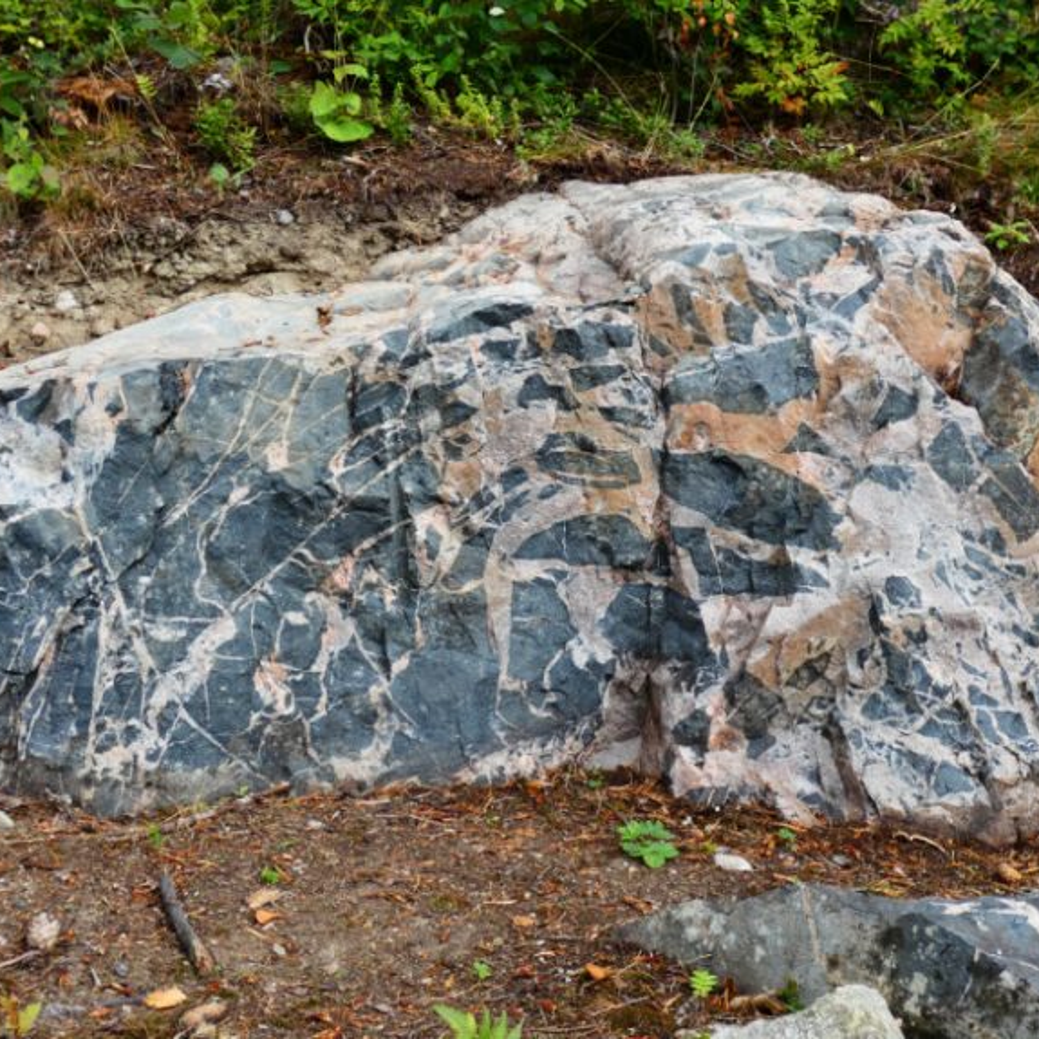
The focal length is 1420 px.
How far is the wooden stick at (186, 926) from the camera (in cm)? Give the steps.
Opposite edges: (157, 876), (207, 976)
True size ≈ 27.8 cm
Size in pixels = √((207 − 157)² + (976 − 876)²) = 112 px
Distance = focal length × true size ÷ size in pixels = 1420 × 27.8 ÷ 112 = 352.5 cm
